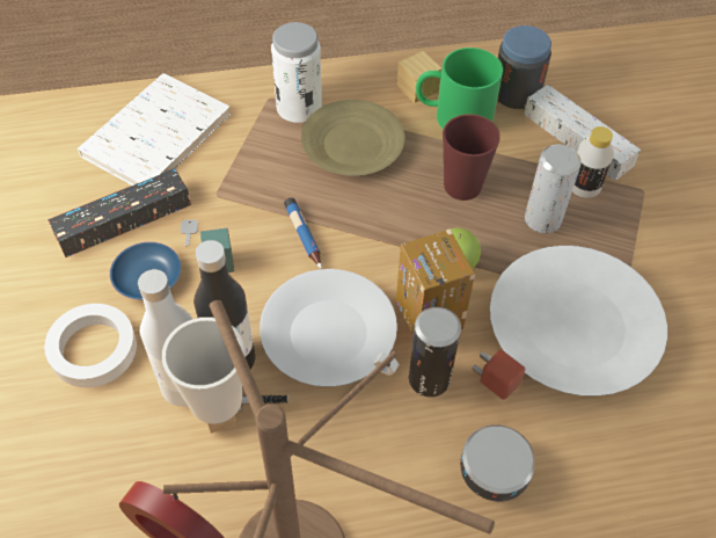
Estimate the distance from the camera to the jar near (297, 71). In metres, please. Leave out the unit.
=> 1.28
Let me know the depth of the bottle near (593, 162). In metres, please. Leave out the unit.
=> 1.24
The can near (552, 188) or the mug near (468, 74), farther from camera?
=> mug
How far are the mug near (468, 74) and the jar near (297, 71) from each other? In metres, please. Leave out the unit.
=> 0.27
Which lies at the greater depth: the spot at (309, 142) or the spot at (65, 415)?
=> spot at (309, 142)
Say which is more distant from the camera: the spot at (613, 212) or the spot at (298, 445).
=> spot at (613, 212)
